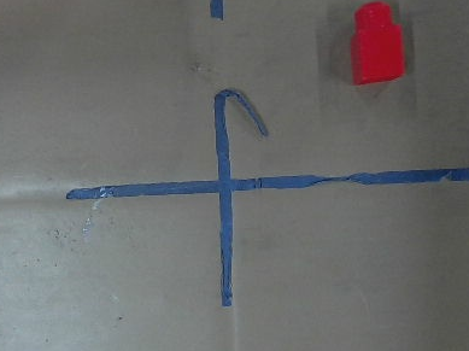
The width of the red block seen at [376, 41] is 3.6cm.
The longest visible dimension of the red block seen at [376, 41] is 5.9cm.
